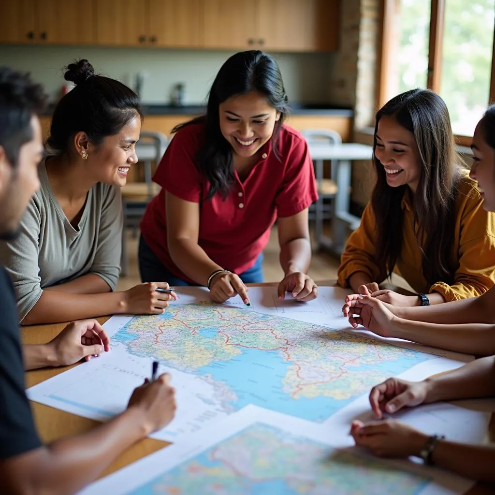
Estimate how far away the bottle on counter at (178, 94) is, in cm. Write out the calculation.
Opposite edges: (178, 82), (176, 106)
Physical size ≈ 23.6 cm
Size in the image = √((178 - 176)² + (106 - 82)²) = 24 px
Focal length ≈ 620 px
Distance = focal length × physical size / size in the image = 620 × 23.6 / 24 = 609.7 cm
